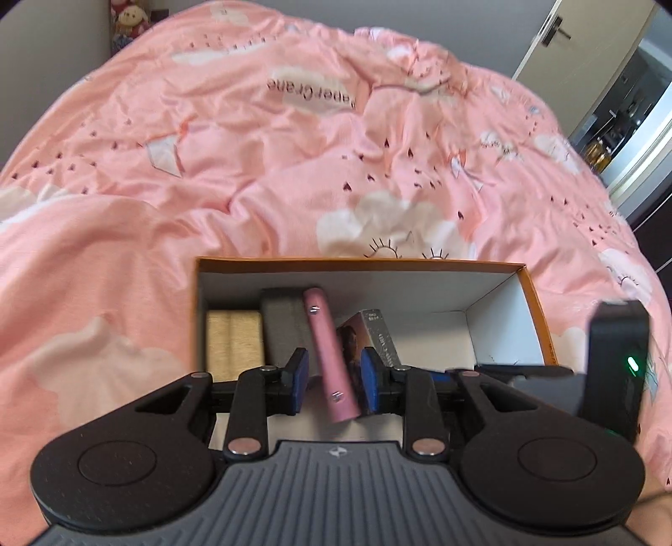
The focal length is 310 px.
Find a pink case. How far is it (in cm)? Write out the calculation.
Position in the image: (330, 357)
Opposite edges: (309, 288), (347, 420)
Size in pixels = sqrt((347 - 309)^2 + (420 - 288)^2) = 137 px
Physical size: about 10.2 cm
Depth = focal length * physical size / size in pixels = 310 * 10.2 / 137 = 23.1 cm
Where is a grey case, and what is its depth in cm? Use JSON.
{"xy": [279, 328], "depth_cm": 22.4}
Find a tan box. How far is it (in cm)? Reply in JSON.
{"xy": [233, 345], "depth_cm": 22.0}
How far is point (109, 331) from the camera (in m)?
0.198
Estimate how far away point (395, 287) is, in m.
0.271
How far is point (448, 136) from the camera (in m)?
0.545
